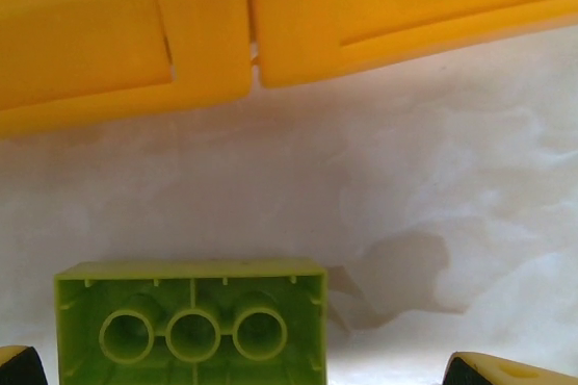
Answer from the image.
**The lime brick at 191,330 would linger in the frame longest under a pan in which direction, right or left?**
left

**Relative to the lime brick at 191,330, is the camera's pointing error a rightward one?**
yes

